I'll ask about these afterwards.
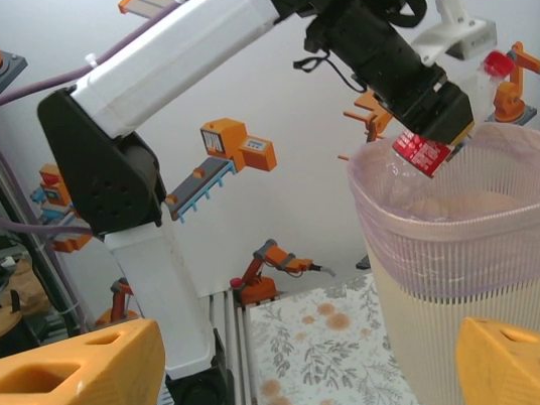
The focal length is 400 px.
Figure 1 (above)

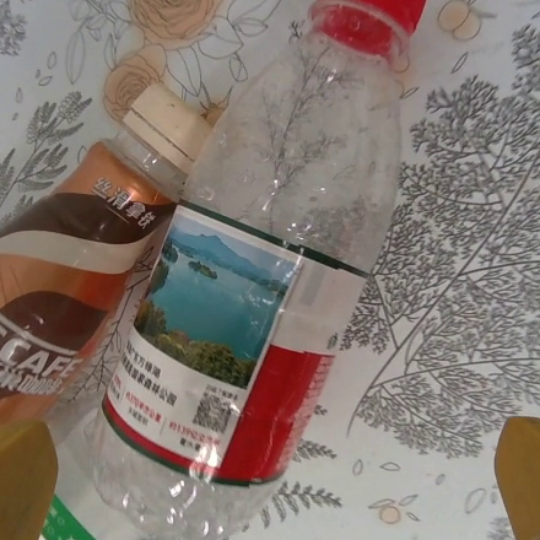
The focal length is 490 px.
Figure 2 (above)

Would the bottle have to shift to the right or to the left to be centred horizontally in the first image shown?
Left
